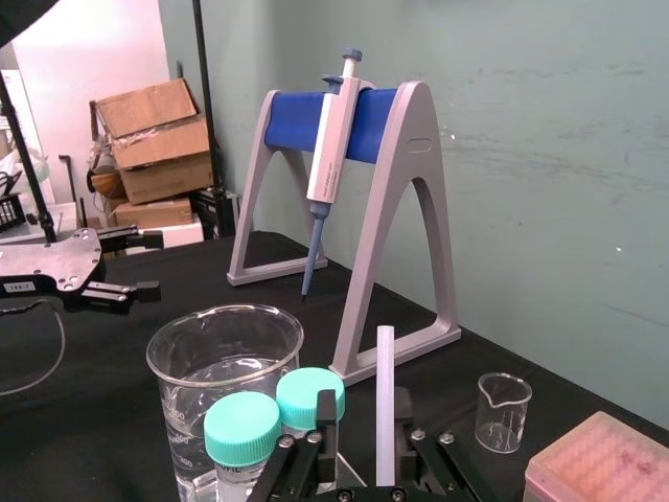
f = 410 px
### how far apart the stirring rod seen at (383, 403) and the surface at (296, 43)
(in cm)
About 122.6 cm

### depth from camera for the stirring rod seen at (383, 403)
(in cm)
About 15.4 cm

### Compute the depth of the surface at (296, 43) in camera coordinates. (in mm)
About 1172 mm

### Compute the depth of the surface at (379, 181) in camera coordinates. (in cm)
About 36.0 cm

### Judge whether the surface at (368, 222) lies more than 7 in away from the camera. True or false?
True

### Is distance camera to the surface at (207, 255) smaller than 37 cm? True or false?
False

